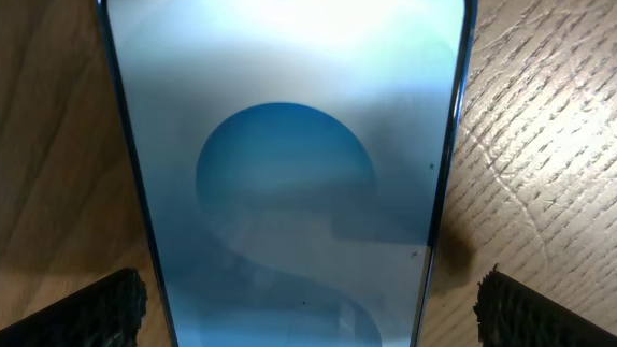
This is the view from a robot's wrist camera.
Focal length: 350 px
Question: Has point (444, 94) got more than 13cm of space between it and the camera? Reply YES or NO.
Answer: NO

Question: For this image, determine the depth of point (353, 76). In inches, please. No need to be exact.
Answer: Roughly 3in.

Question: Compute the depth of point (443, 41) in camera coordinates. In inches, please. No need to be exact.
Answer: Maybe 3in.

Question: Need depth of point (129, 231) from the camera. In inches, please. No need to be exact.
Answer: Looks like 4in.

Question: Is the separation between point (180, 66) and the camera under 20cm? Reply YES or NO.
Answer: YES

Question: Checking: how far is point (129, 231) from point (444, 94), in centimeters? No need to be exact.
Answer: Around 9cm, point to point.

